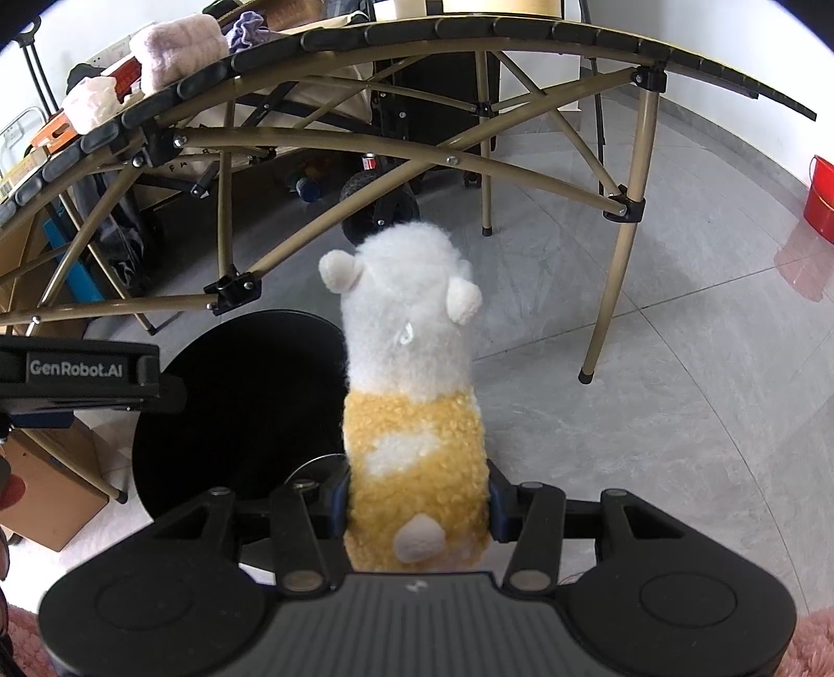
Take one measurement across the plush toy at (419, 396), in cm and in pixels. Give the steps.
Actual span ≈ 4.3 cm
Opposite edges: (344, 404), (473, 392)
Span in the image = sqrt((473 - 344)^2 + (404 - 392)^2) = 130 px
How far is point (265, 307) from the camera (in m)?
0.771
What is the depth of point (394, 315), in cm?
11.5
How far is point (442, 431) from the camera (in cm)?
11.5
